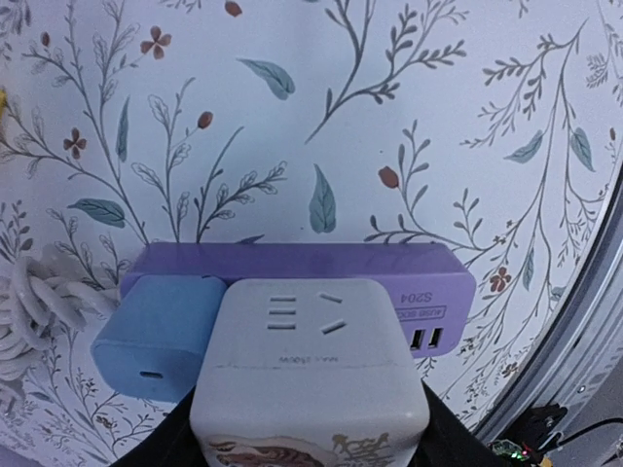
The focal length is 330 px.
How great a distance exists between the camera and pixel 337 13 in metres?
0.118

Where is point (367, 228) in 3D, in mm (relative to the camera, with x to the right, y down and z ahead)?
(28, 0, 155)

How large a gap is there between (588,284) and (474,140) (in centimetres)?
16.2

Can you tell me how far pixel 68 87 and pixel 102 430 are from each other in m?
0.270

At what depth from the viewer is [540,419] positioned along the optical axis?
0.777 ft

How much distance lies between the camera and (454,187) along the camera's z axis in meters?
0.149

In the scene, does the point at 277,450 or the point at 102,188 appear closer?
the point at 277,450

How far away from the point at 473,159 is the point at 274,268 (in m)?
0.106

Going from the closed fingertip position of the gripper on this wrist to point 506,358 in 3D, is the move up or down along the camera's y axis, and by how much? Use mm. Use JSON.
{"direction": "down", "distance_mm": 42}

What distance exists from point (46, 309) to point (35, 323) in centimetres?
1.9

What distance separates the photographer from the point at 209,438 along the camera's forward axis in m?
0.060

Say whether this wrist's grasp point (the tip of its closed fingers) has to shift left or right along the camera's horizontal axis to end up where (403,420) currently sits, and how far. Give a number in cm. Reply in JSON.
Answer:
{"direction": "right", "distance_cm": 2.0}

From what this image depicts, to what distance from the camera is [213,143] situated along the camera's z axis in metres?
0.136

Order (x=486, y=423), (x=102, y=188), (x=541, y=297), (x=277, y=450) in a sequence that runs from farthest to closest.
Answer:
(x=486, y=423) > (x=541, y=297) > (x=102, y=188) > (x=277, y=450)

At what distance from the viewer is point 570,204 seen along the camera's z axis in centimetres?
15.6

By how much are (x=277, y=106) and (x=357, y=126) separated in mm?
35

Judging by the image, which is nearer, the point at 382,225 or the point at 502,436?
the point at 382,225

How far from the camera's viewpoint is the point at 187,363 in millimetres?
89

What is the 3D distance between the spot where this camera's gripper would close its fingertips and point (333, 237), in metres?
0.080

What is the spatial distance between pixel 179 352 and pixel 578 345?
0.301m

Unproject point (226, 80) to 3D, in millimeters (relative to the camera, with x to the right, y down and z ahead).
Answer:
(-34, -62, 126)

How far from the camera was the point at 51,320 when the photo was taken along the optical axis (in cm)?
16.7

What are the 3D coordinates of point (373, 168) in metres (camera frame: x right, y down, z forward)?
(0.029, -0.026, 0.144)

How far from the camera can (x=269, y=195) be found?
0.480ft

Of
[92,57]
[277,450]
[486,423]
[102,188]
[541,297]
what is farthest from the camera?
[486,423]

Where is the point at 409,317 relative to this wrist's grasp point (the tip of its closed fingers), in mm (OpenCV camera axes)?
(44, -14, 44)

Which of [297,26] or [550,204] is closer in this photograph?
[297,26]
